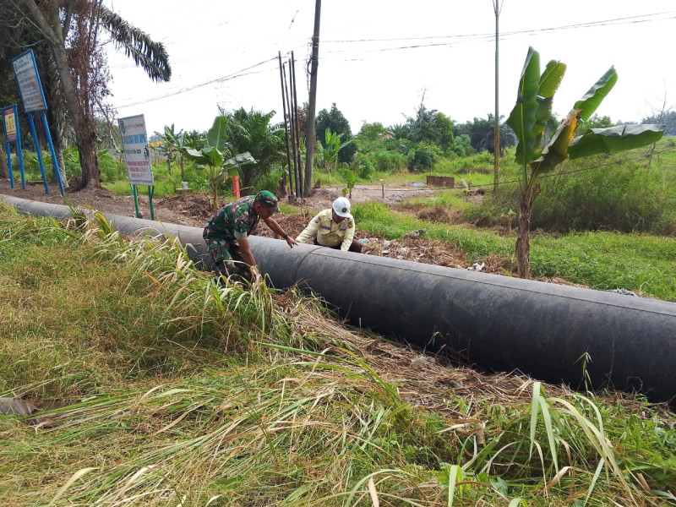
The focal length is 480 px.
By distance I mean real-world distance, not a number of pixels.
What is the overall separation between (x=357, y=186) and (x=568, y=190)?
12937mm

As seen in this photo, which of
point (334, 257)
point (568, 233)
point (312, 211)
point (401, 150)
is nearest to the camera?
point (334, 257)

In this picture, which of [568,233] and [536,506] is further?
[568,233]

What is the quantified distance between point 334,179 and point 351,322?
19070 mm

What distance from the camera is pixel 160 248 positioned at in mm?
3902

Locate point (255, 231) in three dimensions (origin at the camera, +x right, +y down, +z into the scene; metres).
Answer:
(-1.59, -0.41, 9.17)

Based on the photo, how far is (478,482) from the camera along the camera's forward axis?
4.91 feet

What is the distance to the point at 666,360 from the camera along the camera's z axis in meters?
2.45

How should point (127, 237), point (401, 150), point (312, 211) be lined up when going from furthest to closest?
point (401, 150) → point (312, 211) → point (127, 237)

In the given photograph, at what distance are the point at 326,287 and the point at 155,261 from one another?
4.45ft

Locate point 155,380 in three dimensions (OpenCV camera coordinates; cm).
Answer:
(-99, 69, 258)

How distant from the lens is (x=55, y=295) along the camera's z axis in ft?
11.4

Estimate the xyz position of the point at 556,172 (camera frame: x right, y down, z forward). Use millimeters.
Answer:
(5042, -1863, 11000)

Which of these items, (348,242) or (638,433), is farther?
(348,242)

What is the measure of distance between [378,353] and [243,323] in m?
0.94

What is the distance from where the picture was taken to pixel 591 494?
5.20 feet

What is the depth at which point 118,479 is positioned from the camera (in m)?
1.73

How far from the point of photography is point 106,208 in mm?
10664

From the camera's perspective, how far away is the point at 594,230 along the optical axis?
10.0m

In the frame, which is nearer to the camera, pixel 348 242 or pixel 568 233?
pixel 348 242

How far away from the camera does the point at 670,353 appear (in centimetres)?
244

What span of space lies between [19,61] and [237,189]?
5857 mm

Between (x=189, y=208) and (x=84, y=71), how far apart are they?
4.24m
